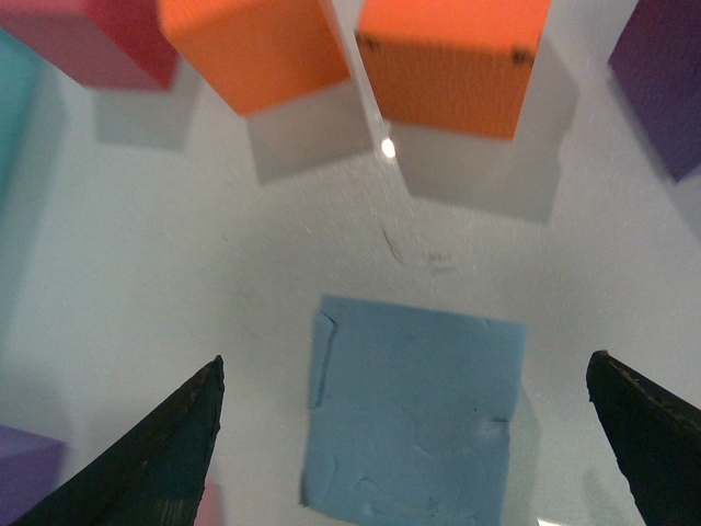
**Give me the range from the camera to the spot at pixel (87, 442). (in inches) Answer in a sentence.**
The distance between the lens and the spot at pixel (87, 442) is 8.5 in.

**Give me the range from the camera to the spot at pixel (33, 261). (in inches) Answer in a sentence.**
The distance between the lens and the spot at pixel (33, 261) is 9.7 in.

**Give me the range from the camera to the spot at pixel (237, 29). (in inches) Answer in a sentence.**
The distance between the lens and the spot at pixel (237, 29) is 6.4 in.

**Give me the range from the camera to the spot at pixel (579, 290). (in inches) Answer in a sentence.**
The distance between the lens and the spot at pixel (579, 290) is 6.8 in.

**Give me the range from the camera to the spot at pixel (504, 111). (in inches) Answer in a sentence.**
The distance between the lens and the spot at pixel (504, 111) is 6.5 in.

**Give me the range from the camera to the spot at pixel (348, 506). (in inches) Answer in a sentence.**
The distance between the lens and the spot at pixel (348, 506) is 4.5 in.

